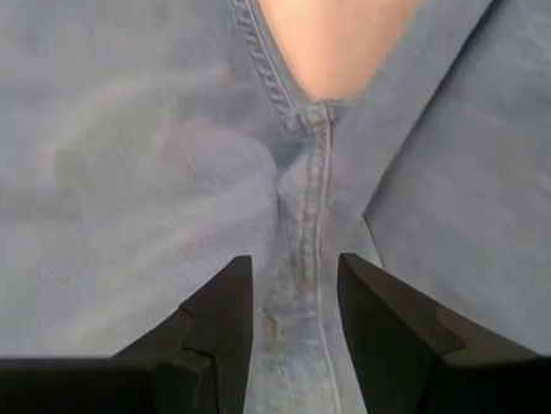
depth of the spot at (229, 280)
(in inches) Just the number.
3.4
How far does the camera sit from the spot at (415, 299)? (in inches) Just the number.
3.1
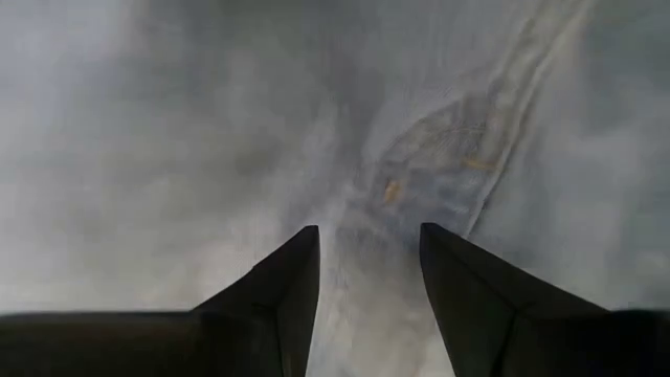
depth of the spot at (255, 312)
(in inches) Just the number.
2.3
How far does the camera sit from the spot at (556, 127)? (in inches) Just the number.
4.0
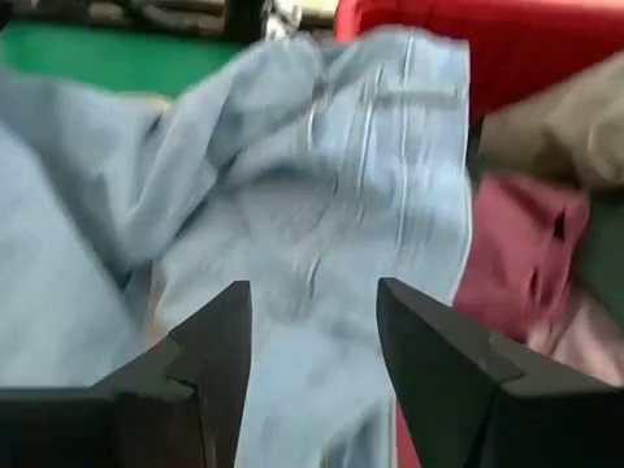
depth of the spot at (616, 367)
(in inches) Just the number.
14.9
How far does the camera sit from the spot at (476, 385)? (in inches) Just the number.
2.6
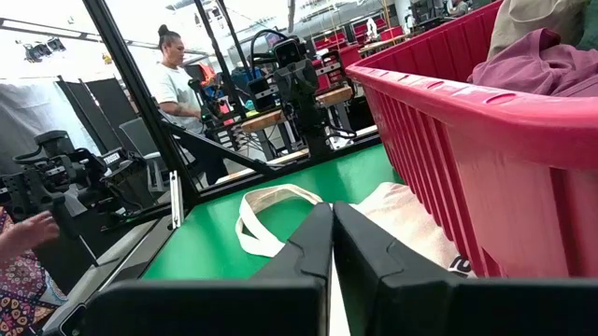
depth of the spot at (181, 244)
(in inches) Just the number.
25.0
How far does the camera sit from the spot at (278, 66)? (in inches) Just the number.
24.2
